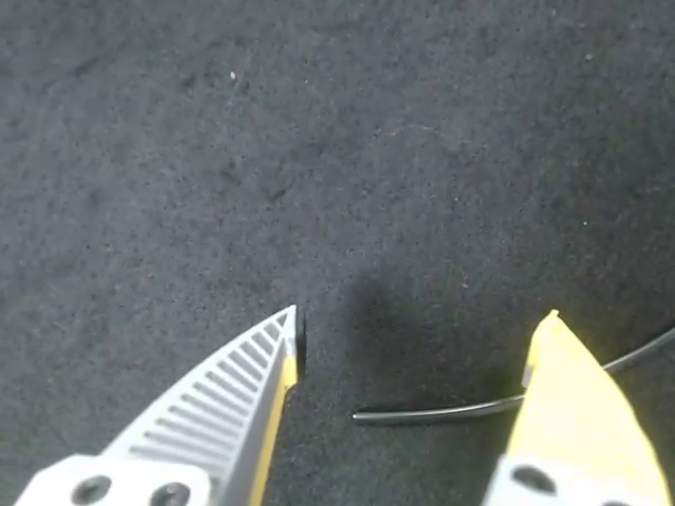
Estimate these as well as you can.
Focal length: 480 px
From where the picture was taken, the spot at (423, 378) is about 6.0 inches away.
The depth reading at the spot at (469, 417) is 6.0 inches.
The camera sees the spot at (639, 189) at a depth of 5.7 inches.
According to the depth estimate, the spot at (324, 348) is 6.0 inches from the camera.
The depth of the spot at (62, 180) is 5.9 inches.
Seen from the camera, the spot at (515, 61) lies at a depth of 5.6 inches.
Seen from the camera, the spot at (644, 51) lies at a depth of 5.5 inches.
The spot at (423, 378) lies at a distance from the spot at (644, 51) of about 4.6 inches.
